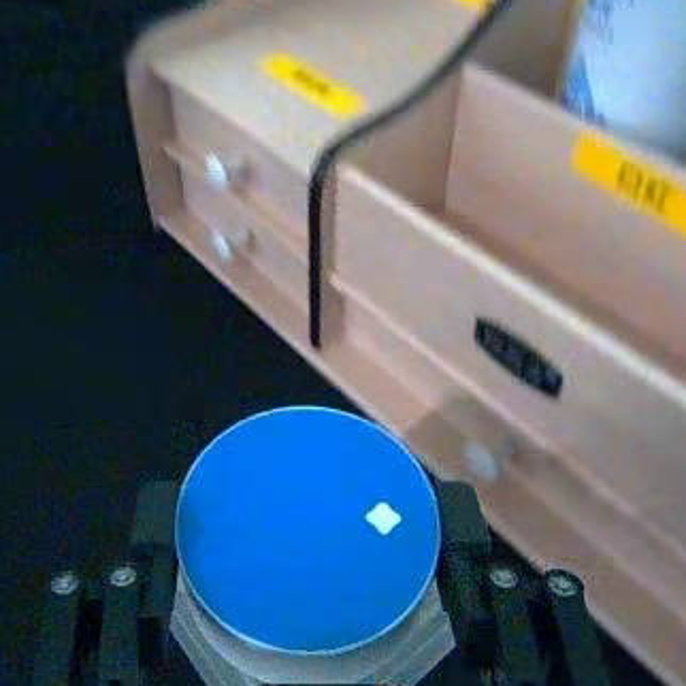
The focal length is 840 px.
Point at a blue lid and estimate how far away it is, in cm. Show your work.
Position in the image: (307, 510)
Opposite edges: (175, 530), (439, 530)
Size in pixels = 439 − 175 = 264 px
True size ≈ 4.7 cm
Depth = focal length × true size ÷ size in pixels = 840 × 4.7 ÷ 264 = 15.0 cm
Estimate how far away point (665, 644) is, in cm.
23.5
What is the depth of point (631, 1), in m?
0.234
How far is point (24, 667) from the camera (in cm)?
24.5
